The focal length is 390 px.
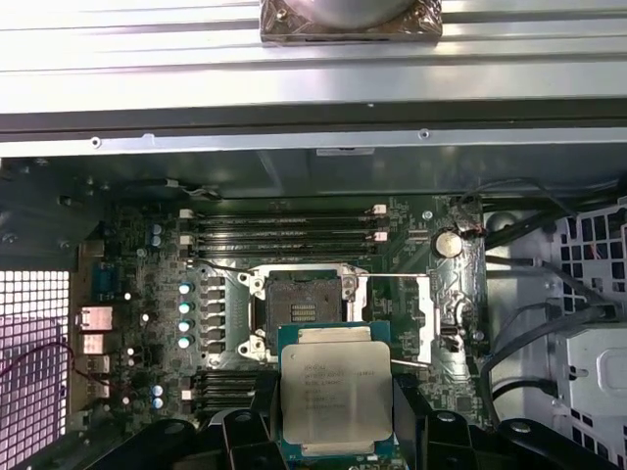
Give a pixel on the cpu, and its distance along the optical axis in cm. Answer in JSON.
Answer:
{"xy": [335, 397], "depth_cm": 15.0}

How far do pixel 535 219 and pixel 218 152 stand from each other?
0.266m

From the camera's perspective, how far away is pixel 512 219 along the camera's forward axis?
32.1 centimetres

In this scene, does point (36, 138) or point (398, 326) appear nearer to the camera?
point (36, 138)

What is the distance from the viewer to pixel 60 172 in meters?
0.215

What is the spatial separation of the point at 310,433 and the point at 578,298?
0.804ft

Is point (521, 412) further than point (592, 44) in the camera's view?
No

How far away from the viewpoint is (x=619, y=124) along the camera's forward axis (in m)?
0.159

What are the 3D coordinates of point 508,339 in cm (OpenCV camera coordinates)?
(15.9, 8.0, 31.1)

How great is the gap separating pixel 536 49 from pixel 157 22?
0.332 metres

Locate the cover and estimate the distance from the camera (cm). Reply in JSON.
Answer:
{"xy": [430, 313], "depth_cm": 25.5}

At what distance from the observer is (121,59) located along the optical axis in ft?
1.110

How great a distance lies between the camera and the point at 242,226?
0.308 m

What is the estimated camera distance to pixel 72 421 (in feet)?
0.883

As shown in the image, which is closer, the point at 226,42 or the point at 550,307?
the point at 550,307

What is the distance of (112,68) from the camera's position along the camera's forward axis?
338mm

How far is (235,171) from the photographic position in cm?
24.1

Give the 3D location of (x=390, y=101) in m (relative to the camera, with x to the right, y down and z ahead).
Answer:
(0.033, -0.058, 0.162)

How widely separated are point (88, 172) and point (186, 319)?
131mm
